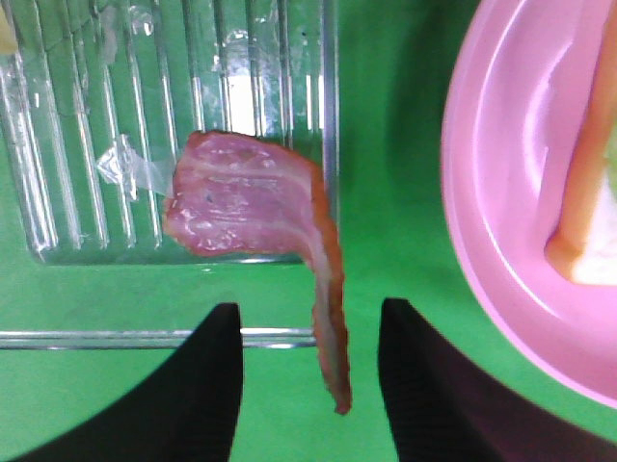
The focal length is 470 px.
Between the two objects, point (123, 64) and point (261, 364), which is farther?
point (261, 364)

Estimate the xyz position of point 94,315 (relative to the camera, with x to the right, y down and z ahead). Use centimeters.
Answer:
(-9.1, 4.5, 20.7)

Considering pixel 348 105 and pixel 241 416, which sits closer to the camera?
pixel 348 105

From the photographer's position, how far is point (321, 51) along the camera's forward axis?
169mm

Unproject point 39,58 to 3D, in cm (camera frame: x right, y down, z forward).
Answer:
(-9.7, -5.5, 17.4)

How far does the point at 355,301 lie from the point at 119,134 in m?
0.115

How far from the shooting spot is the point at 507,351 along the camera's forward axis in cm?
20.4

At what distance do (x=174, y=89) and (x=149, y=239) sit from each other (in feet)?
0.199

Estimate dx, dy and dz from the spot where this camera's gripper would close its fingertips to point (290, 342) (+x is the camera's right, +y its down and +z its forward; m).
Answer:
(-0.007, 0.026, 0.086)

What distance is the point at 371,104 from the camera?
0.175 meters

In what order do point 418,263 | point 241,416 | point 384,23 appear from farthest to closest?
point 241,416 → point 418,263 → point 384,23

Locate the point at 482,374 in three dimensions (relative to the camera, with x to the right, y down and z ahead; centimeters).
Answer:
(3.1, 2.9, 8.3)

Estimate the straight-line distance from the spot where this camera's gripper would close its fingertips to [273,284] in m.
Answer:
0.079

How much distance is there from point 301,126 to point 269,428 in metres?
0.140

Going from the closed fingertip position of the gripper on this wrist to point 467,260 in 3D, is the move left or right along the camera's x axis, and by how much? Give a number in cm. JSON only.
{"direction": "right", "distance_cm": 5.3}

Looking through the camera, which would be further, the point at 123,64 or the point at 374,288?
the point at 374,288

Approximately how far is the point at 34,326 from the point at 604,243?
0.229 m

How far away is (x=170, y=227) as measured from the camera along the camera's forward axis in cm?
18.6

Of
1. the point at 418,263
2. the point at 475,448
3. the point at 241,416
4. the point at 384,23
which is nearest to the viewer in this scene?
the point at 475,448

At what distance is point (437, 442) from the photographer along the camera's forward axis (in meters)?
0.077

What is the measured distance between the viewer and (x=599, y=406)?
0.692ft

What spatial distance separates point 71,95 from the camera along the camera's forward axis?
17.8 centimetres

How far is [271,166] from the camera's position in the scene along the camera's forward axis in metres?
0.173

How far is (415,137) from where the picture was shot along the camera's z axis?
178mm

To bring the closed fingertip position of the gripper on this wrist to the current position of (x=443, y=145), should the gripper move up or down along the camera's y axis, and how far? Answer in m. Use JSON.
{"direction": "up", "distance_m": 0.052}

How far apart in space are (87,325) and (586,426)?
0.740 ft

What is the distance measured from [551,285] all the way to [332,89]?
113mm
